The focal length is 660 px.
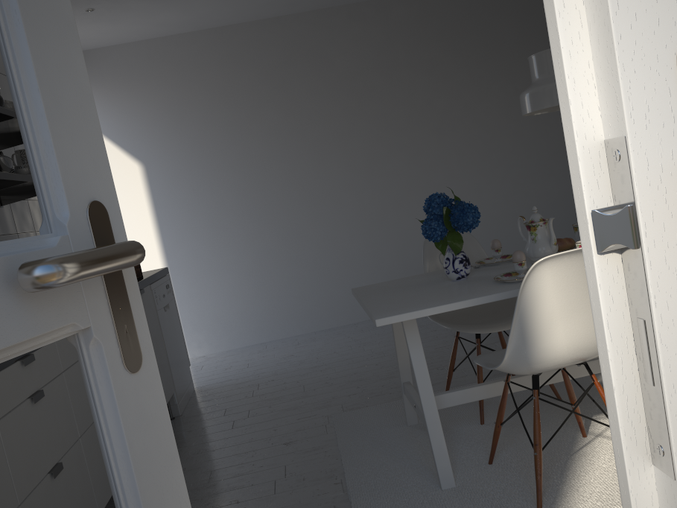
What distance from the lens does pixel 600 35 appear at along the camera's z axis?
0.34m

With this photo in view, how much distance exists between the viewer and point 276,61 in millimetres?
5380

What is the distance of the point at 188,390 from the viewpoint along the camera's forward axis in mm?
4239

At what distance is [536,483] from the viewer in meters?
2.04

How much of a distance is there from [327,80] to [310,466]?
3.53 metres

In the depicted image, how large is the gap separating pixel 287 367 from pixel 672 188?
4.30 m

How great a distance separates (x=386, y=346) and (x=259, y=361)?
98 centimetres

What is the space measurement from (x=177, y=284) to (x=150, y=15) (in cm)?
206

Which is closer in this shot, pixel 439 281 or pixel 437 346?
pixel 439 281

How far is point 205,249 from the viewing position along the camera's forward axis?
5.45m

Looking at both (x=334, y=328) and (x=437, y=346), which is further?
(x=334, y=328)

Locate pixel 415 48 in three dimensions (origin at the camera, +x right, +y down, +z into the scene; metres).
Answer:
(0.64, -1.69, 5.46)

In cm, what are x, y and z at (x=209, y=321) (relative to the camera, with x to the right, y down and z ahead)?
(-107, 56, 549)

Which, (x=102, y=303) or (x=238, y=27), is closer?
(x=102, y=303)

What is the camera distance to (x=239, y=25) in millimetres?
5338

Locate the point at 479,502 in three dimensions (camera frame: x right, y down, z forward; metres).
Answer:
(0.47, 0.82, 2.15)

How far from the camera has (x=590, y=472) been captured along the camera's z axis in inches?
86.3

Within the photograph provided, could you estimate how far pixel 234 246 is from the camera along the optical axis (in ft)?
17.9

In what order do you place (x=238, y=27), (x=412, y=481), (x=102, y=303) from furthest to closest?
(x=238, y=27)
(x=412, y=481)
(x=102, y=303)

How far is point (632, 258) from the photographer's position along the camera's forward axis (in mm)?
346

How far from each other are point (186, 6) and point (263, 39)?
0.82 m

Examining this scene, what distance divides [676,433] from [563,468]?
2116 millimetres

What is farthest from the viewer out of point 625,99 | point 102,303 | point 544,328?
point 544,328
